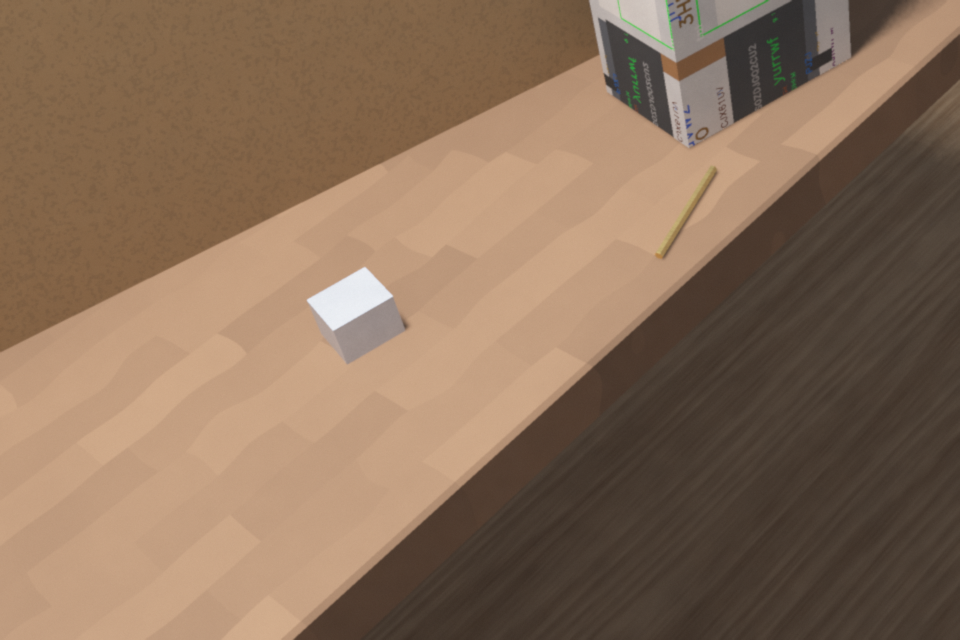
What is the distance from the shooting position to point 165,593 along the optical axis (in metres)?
0.47

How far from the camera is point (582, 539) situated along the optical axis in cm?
124.2

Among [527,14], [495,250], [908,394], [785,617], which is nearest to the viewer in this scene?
[495,250]

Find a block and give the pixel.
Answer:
(356, 315)

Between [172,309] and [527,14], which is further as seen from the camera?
[527,14]

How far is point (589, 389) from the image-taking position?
0.52 metres

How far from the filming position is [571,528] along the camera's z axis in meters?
1.25

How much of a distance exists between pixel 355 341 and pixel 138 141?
137mm

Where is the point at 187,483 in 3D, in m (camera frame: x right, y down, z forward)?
(-0.114, 0.063, 0.513)

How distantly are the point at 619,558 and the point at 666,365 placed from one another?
247mm

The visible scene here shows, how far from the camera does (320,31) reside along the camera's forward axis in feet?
1.94

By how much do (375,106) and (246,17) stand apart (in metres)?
0.08

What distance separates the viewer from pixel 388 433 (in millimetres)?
508

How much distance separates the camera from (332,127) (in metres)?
0.62

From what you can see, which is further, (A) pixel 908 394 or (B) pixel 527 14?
(A) pixel 908 394

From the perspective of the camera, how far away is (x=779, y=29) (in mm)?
584

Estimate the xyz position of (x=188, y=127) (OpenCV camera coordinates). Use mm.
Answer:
(-129, -85, 586)

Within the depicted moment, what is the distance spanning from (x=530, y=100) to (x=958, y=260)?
0.89 meters
